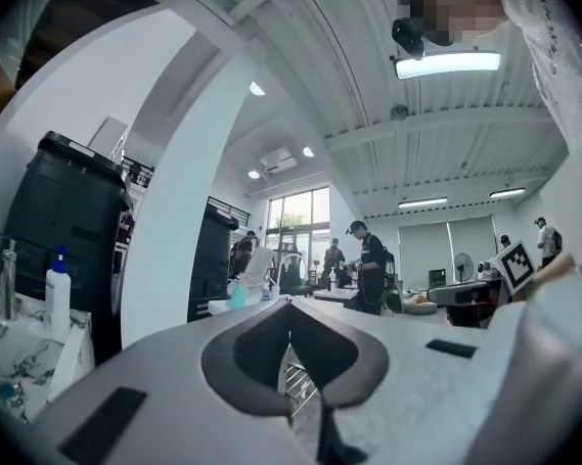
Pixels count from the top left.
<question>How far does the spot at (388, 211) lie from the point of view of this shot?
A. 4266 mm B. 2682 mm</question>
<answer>A.</answer>
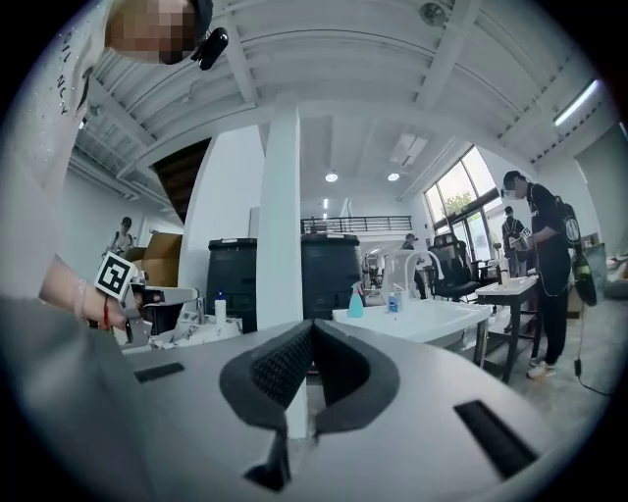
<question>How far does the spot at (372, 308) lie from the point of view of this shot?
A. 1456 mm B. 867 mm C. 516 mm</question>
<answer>B.</answer>
